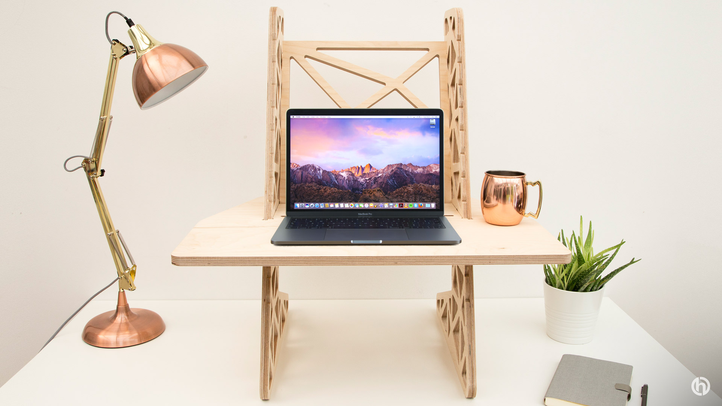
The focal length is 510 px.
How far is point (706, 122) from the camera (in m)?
1.212
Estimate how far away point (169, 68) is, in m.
0.817
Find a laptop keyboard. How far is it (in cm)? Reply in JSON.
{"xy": [365, 223], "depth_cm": 87.7}
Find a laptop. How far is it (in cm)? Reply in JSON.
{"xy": [364, 178], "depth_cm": 92.4}
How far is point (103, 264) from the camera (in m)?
1.271
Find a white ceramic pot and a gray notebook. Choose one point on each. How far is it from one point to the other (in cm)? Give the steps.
White ceramic pot: pixel (571, 314), depth ≈ 106.1 cm
Gray notebook: pixel (589, 383), depth ≈ 89.9 cm
Gap in the image plane ≈ 9.2 cm
Depth gap = 106.1 - 89.9 = 16.2 cm
Total distance = √(gap in the image plane² + depth gap²) = √(9.2² + 16.2²) = 18.6 cm
